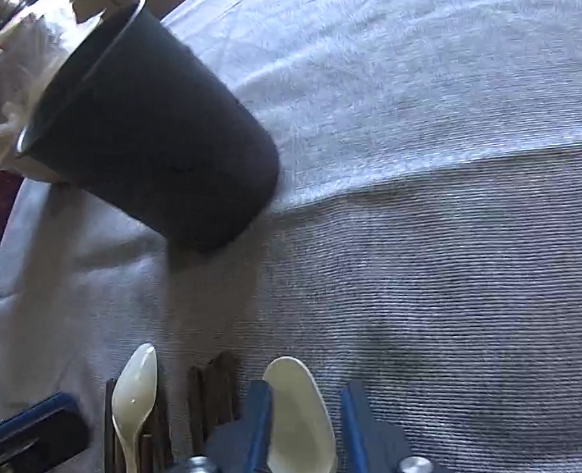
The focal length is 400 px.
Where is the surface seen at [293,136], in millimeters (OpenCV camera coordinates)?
(1, -51, 196)

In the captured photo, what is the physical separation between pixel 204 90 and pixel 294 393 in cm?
12.0

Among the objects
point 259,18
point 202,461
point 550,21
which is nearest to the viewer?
point 202,461

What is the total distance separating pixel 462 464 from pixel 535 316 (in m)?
0.05

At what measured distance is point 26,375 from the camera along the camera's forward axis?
0.26 meters

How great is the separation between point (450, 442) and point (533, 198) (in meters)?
0.09

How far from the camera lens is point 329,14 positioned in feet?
0.78

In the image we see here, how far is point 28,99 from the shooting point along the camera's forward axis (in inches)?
10.18

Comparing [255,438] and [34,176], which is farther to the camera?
[34,176]

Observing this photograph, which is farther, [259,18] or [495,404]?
[259,18]

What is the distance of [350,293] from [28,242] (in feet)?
1.25

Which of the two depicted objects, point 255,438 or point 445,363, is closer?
point 255,438

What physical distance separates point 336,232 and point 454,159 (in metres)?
0.06

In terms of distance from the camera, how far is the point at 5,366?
292 millimetres

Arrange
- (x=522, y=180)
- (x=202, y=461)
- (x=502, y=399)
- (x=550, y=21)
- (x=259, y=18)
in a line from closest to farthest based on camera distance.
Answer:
(x=202, y=461) → (x=502, y=399) → (x=522, y=180) → (x=550, y=21) → (x=259, y=18)

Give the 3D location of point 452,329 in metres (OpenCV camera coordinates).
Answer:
(0.052, 0.029, 0.116)

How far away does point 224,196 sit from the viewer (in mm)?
168

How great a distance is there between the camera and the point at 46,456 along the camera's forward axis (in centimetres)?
10.8

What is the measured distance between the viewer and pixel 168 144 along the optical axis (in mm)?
141

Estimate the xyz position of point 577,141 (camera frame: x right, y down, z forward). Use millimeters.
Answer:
(107, -40, 117)

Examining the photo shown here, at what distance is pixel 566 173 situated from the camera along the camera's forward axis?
116mm

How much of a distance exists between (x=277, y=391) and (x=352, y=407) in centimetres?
3.5

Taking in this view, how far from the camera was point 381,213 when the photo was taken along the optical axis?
0.488 feet
